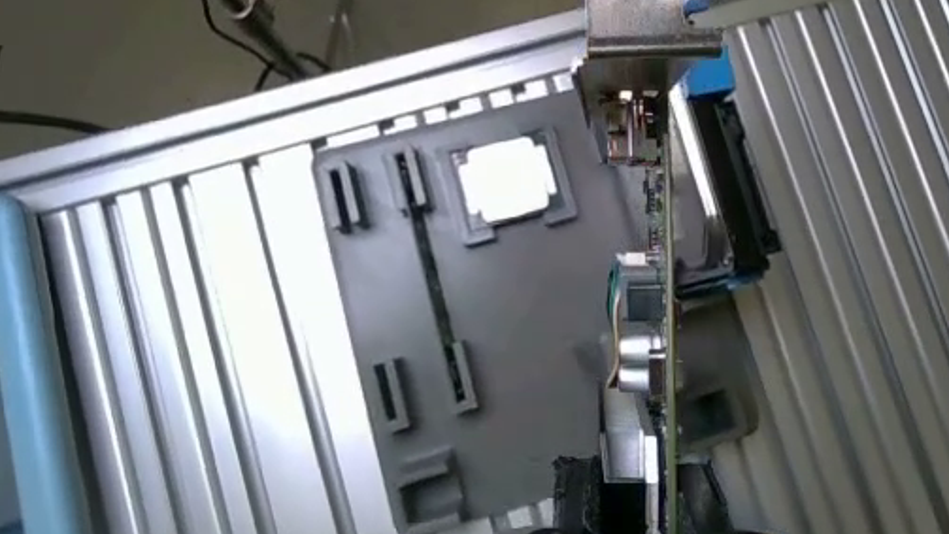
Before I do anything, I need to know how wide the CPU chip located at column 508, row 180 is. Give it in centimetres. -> It measures about 5.1 cm.
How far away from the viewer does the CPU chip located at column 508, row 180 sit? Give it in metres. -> I'd estimate 0.413 m.
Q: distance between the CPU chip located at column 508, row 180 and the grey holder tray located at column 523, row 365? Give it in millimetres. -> approx 103 mm
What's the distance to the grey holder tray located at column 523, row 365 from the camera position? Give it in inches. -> Approximately 16.2 in.
